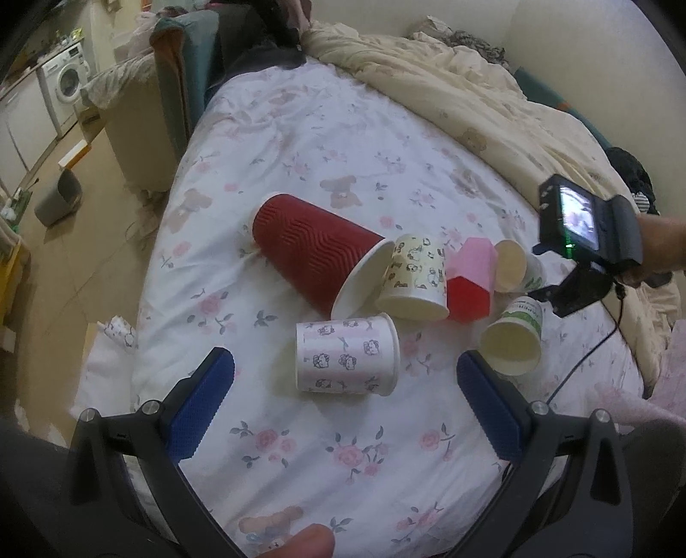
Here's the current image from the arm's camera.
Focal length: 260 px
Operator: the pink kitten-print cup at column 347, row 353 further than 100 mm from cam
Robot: Yep
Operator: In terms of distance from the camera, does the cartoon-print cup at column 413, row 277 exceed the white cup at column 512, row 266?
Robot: Nope
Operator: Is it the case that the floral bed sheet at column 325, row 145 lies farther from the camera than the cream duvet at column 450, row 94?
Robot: Nope
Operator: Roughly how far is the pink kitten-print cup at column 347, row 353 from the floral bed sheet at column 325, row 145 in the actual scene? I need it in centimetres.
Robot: 34
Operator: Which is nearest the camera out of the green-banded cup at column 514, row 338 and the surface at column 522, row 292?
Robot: green-banded cup at column 514, row 338
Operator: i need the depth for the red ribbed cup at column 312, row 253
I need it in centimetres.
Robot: 21
